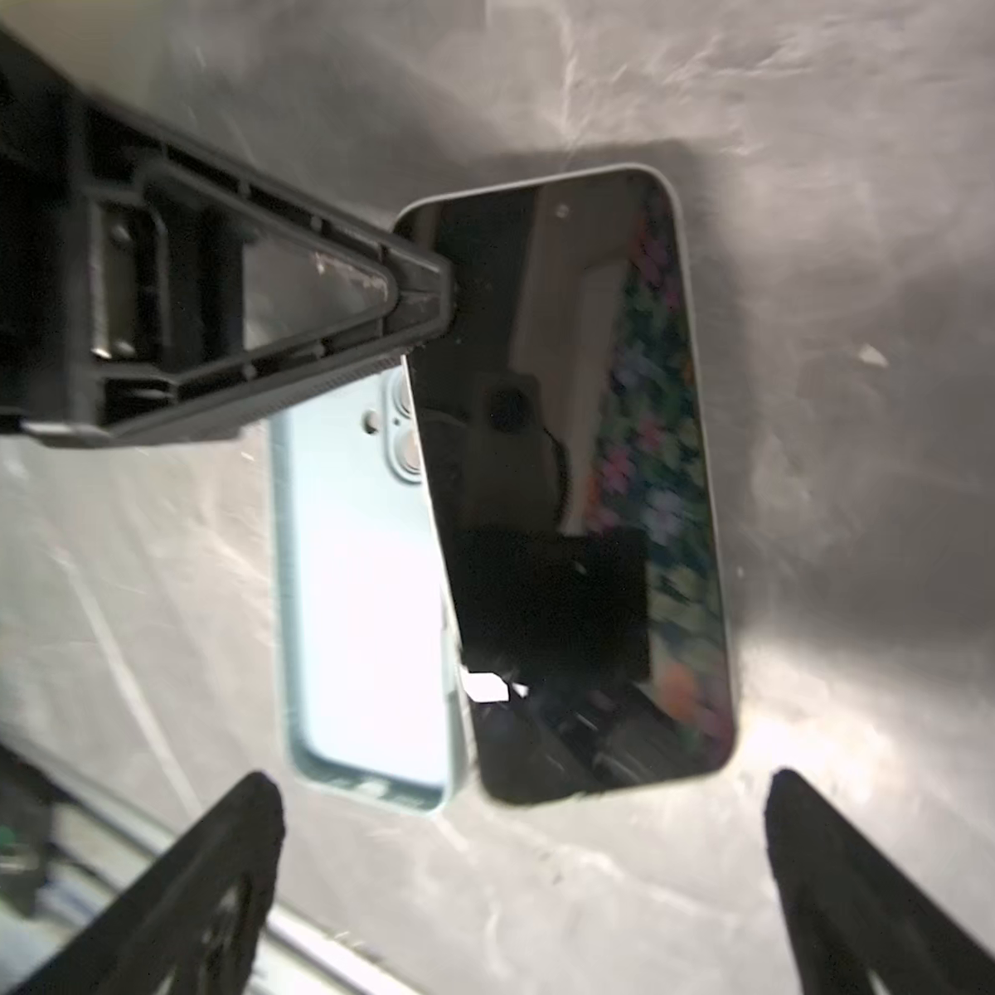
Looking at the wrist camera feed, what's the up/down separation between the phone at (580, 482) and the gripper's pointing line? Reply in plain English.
It's 1.0 in up.
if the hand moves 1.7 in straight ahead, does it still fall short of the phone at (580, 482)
yes
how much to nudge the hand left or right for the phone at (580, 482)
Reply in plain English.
Something like 0.7 in right.
